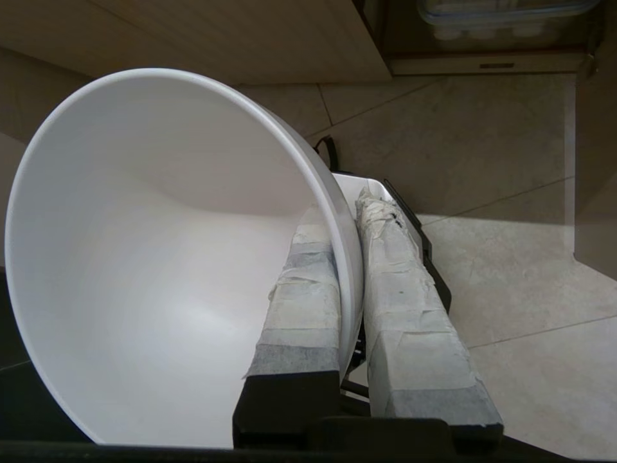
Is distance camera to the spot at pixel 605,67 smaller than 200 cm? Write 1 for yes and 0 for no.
1
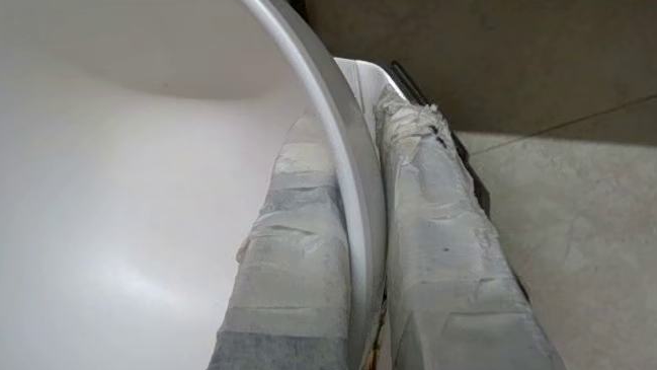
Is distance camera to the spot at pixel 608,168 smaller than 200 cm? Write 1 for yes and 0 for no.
1
